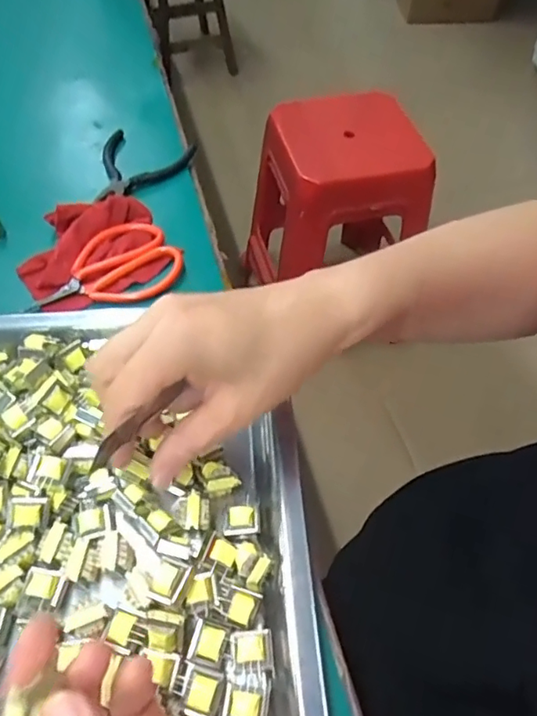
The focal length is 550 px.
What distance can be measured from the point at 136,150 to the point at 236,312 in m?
0.36

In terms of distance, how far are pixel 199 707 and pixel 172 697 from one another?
0.01m

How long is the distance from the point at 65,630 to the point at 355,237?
51.51 inches

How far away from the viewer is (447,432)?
1.43 meters

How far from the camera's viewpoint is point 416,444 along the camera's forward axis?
4.807 feet

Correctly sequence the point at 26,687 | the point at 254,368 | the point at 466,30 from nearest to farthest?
the point at 26,687
the point at 254,368
the point at 466,30

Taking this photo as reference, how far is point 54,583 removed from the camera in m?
0.27

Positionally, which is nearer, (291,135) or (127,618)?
(127,618)

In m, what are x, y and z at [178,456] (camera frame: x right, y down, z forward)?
(-0.044, 0.048, 0.266)

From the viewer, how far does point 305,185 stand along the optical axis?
0.92 m

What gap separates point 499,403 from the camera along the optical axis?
1354mm

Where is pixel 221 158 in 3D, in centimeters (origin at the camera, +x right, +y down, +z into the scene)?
(-15.9, -67.8, 186.0)

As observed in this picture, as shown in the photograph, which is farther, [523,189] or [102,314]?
[523,189]

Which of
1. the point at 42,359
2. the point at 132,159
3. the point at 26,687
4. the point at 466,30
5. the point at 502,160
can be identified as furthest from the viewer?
the point at 466,30

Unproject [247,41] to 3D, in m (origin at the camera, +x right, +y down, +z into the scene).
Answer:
(-0.076, -1.158, 2.002)

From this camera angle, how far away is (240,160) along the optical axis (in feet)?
6.17

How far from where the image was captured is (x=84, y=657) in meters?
0.19

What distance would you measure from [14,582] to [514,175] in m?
1.75

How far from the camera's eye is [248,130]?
1.86 metres

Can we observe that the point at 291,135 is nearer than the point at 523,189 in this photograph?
Yes

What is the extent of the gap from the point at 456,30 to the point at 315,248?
1683 millimetres

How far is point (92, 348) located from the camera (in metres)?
0.35

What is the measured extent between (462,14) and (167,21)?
1159 mm
